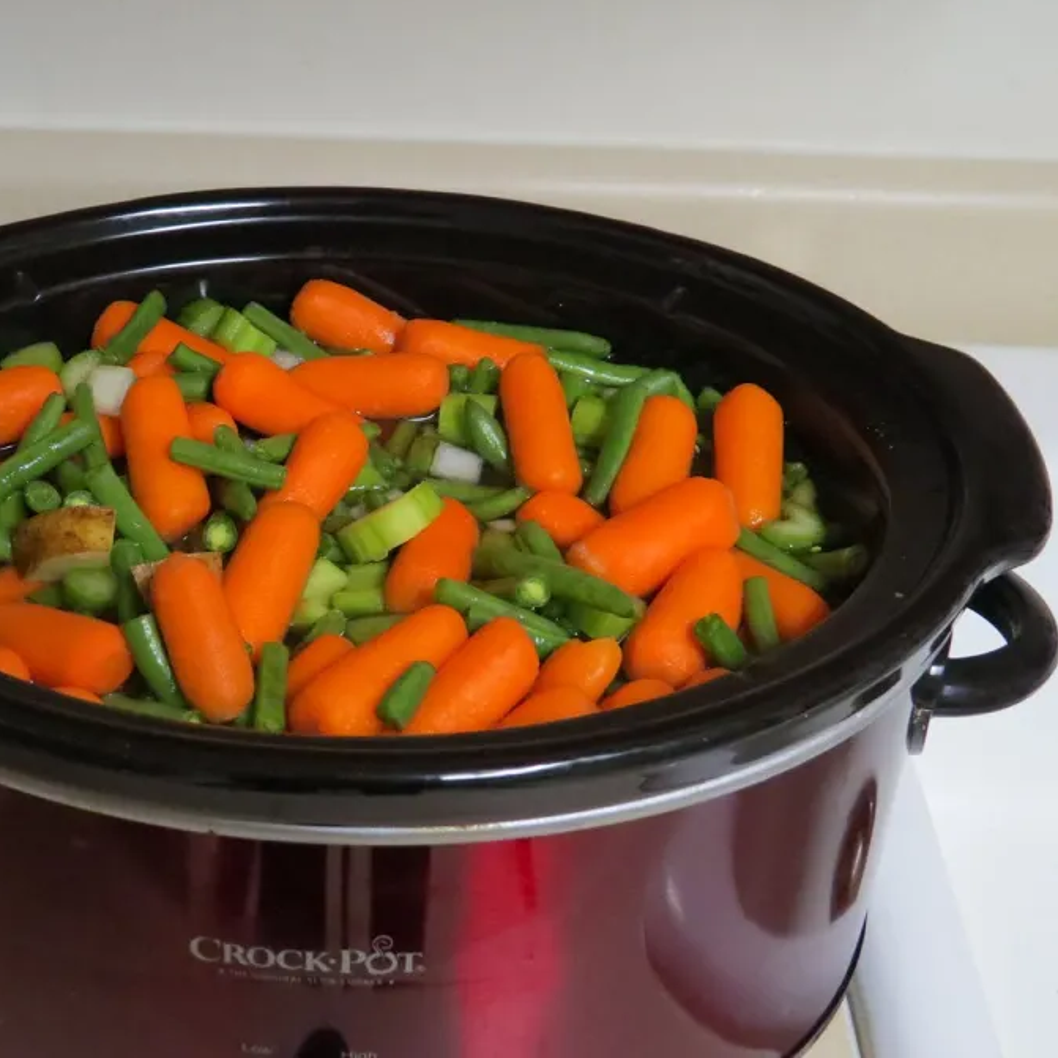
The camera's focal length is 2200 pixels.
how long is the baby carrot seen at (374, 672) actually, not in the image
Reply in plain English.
I'd put the baby carrot seen at (374, 672) at 0.054 metres.
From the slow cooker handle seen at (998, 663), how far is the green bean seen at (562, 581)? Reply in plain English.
approx 0.121 metres
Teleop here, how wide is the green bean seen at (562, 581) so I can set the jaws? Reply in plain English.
0.009 metres or so.
